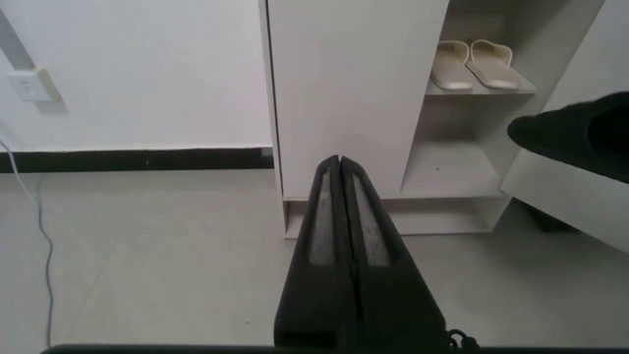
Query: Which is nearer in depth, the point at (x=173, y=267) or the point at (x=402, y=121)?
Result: The point at (x=402, y=121)
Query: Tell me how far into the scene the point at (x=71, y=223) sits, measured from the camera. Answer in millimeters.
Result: Approx. 865 mm
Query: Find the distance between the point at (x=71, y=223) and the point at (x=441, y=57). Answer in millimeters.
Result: Approx. 1017 mm
